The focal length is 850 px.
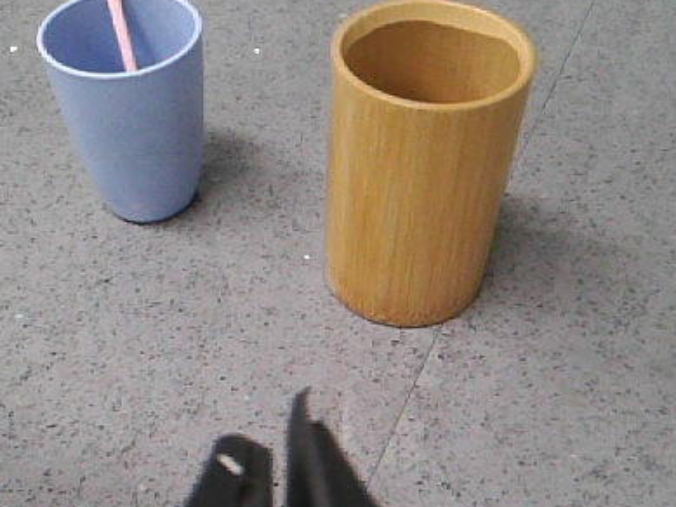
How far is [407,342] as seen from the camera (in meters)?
0.414

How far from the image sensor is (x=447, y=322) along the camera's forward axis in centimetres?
42.4

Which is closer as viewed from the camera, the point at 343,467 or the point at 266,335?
the point at 343,467

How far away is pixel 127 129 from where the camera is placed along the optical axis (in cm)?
40.2

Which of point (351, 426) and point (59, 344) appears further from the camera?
point (59, 344)

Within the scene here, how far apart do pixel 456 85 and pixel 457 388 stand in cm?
13.8

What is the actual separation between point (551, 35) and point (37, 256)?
0.375 meters

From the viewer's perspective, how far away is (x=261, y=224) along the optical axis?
18.39 inches

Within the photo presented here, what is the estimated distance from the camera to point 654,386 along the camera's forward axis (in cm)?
40.3

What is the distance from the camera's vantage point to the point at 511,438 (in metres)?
0.380

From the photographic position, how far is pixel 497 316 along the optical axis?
16.82 inches

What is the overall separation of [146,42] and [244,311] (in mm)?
152

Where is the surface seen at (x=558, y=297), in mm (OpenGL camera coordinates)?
(109, -22, -438)

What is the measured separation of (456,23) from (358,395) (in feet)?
0.558

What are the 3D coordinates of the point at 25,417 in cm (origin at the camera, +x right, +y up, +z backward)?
(-14.1, -7.4, -37.6)

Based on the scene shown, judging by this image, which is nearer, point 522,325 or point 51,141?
point 522,325

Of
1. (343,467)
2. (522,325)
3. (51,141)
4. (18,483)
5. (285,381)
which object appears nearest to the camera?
(343,467)

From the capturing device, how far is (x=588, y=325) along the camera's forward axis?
426 millimetres

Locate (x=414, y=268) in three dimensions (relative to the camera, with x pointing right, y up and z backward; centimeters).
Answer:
(3.4, -0.7, -38.9)

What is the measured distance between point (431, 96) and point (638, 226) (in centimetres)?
14.6

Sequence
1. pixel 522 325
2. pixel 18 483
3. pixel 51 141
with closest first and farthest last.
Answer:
pixel 18 483
pixel 522 325
pixel 51 141

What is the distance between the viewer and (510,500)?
1.180ft

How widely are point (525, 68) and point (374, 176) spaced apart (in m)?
0.072
